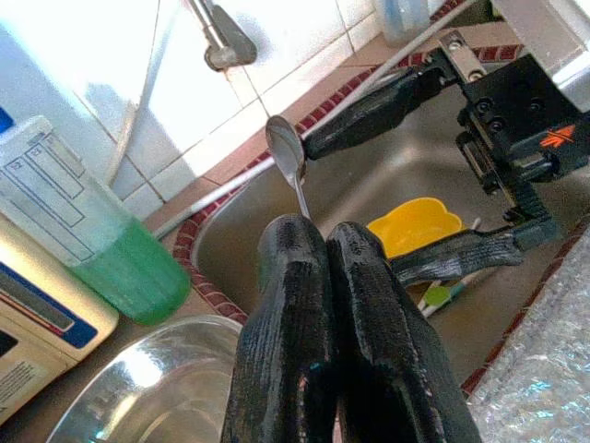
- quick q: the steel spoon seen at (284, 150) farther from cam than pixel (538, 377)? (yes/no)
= Yes
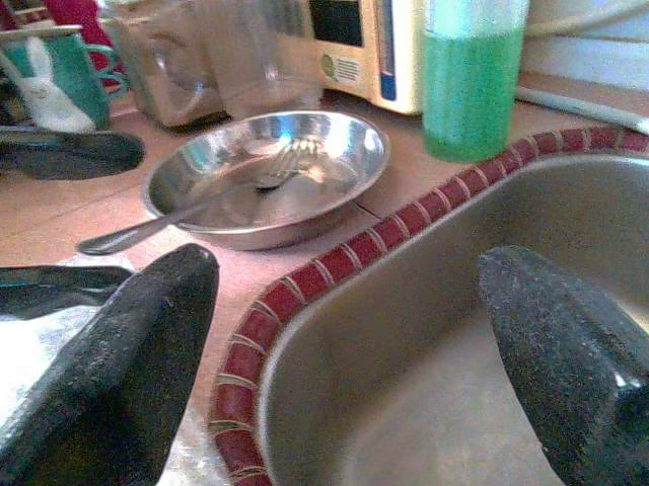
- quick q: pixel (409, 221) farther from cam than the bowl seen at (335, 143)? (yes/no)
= No
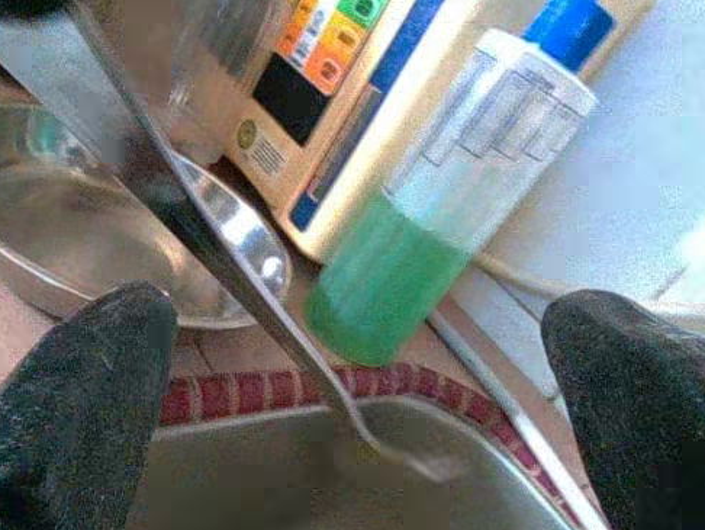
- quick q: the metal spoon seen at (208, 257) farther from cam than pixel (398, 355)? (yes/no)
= No
